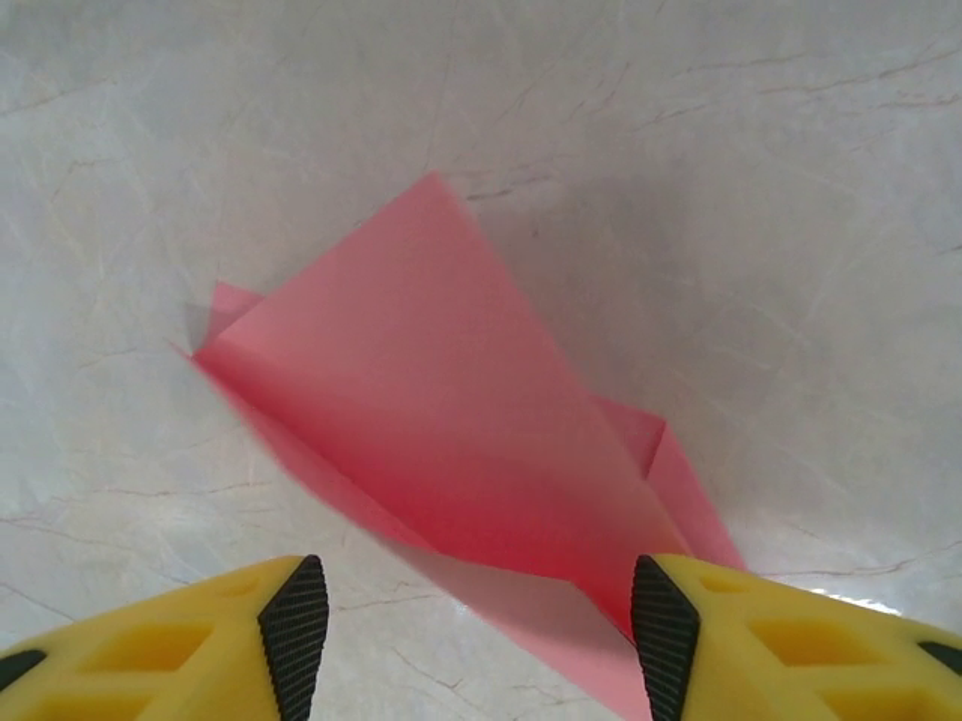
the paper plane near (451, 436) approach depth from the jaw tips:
34 millimeters.
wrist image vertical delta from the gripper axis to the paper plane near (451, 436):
6 millimeters up.
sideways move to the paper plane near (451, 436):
5 millimeters left.
